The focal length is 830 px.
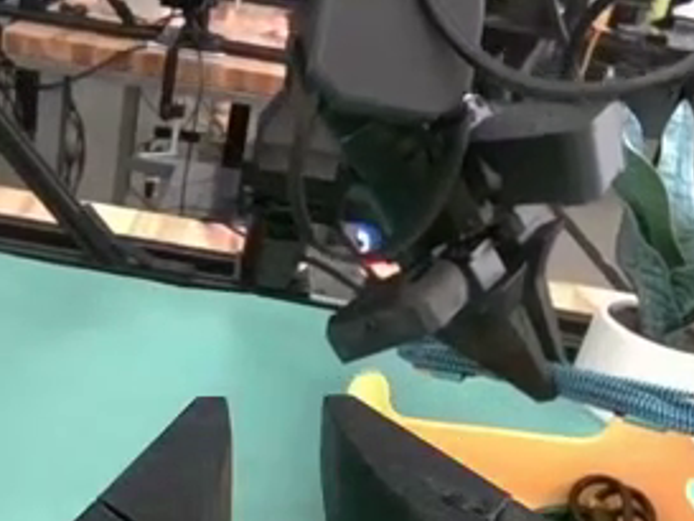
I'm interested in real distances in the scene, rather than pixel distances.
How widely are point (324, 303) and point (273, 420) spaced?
7.14 inches

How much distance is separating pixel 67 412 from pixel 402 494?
1.526 feet

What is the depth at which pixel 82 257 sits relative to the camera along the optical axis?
68.7 cm

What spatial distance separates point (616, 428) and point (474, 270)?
8.63 inches

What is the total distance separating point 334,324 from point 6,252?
432 mm

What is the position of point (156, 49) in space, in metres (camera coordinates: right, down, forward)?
(-0.376, -0.414, 1.603)

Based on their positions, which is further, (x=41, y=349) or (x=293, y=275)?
(x=293, y=275)

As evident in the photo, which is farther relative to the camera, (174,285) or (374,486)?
(174,285)

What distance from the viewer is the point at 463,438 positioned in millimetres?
506

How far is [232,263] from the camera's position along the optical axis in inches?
28.63

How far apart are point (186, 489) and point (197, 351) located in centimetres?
53.8

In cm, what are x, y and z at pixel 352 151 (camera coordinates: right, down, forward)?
(0.1, -4.8, 37.2)

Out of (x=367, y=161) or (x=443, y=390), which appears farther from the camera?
(x=443, y=390)

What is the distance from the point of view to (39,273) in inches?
25.81

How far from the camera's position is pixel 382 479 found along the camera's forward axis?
0.082 metres

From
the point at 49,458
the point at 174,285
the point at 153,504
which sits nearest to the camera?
the point at 153,504

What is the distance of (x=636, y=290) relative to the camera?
643mm

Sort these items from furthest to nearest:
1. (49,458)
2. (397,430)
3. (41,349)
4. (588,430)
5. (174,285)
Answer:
(174,285)
(588,430)
(41,349)
(49,458)
(397,430)

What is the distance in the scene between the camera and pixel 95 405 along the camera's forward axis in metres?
0.515

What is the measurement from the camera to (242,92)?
1657 millimetres

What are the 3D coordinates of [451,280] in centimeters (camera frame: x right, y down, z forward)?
(3.9, 0.8, 33.5)

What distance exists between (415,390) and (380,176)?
290 mm

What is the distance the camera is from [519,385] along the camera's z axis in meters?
0.405
